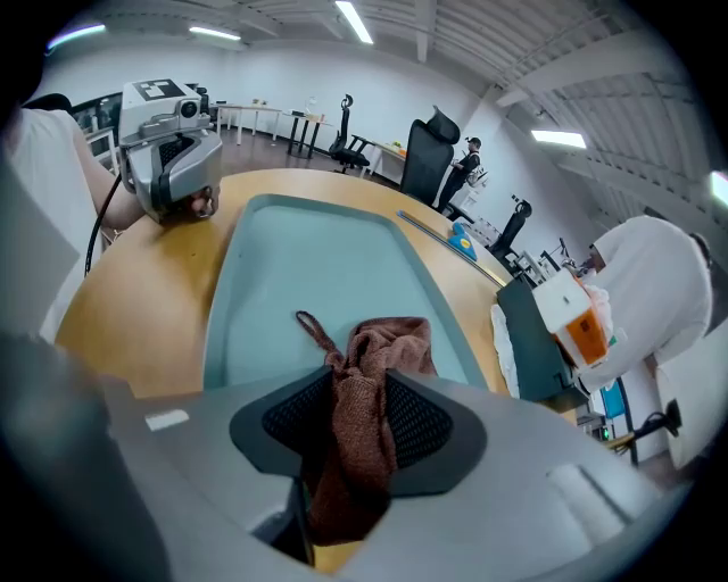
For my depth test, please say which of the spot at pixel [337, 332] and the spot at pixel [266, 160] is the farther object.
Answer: The spot at pixel [266, 160].
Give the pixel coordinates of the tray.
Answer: [307, 262]
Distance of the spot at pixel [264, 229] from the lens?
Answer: 191 mm.
